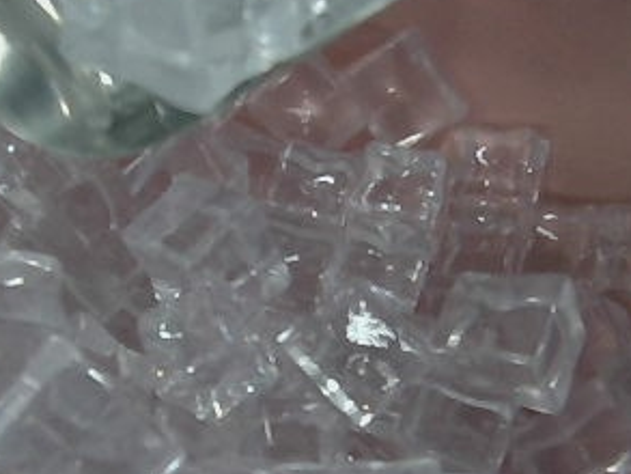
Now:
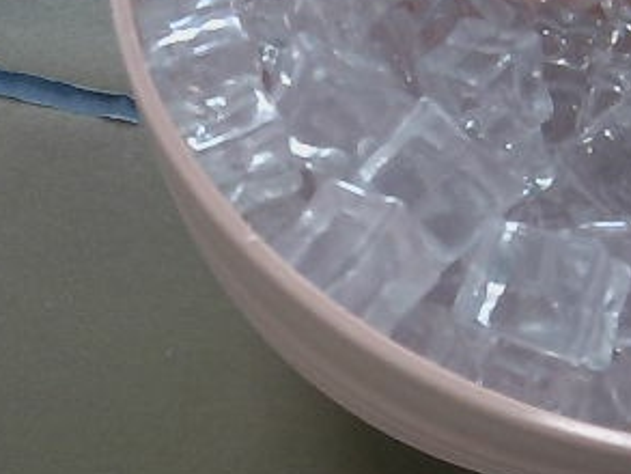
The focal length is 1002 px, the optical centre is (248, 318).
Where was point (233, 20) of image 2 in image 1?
out of view
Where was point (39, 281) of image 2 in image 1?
out of view
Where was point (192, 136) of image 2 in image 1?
out of view
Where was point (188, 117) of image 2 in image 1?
out of view
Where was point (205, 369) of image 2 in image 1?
out of view
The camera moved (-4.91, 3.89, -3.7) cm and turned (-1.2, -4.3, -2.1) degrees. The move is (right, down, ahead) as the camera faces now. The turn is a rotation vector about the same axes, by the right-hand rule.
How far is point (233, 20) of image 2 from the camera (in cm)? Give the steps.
Match in image 1: out of view, so can't triangulate
Depth by eye ≈ 18.8 cm
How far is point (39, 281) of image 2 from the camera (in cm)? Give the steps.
Match in image 1: out of view, so can't triangulate
Depth by eye ≈ 26.3 cm
